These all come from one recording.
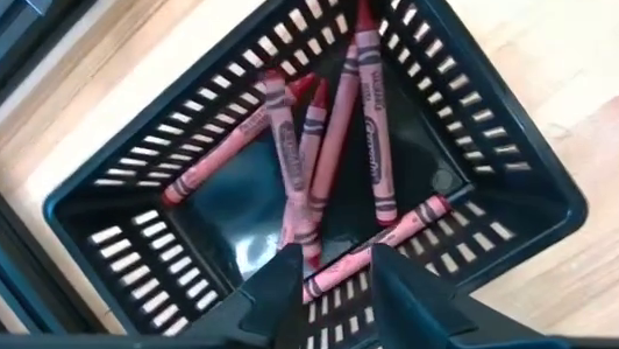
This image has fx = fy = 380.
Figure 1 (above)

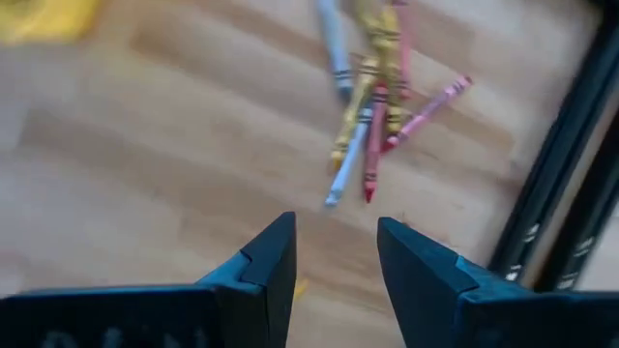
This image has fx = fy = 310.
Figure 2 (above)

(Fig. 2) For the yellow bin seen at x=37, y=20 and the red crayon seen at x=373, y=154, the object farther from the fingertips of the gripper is the yellow bin.
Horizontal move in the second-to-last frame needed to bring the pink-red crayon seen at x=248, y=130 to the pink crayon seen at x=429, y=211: right.
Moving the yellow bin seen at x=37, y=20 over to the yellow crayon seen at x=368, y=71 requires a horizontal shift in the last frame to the right.
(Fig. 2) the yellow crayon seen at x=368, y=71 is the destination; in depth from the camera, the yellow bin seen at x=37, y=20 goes farther
